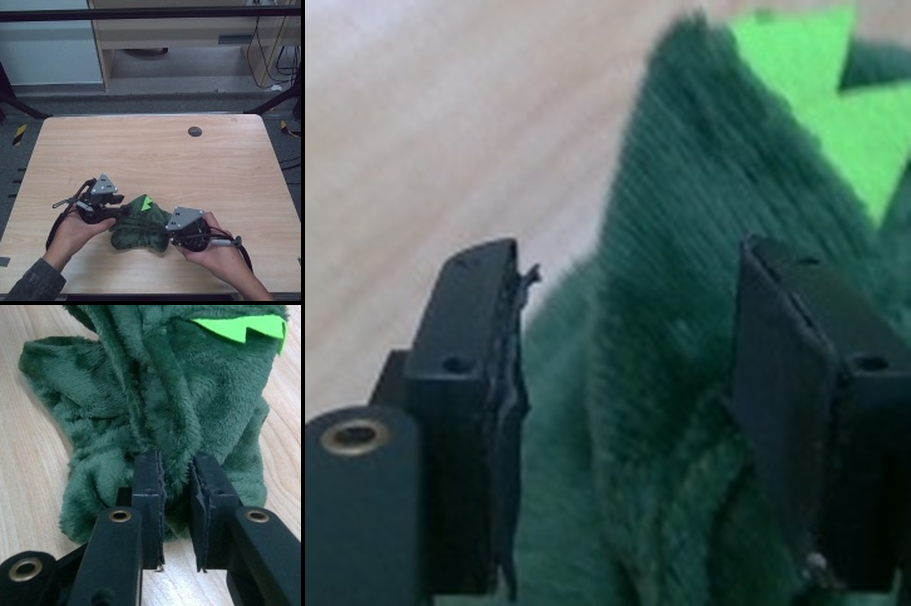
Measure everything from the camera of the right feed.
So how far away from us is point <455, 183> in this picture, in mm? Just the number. 215
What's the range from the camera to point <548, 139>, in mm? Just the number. 224
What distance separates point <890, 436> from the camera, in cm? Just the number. 8
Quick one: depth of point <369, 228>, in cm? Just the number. 21
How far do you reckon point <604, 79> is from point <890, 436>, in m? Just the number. 0.18
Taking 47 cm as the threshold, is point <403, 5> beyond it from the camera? No
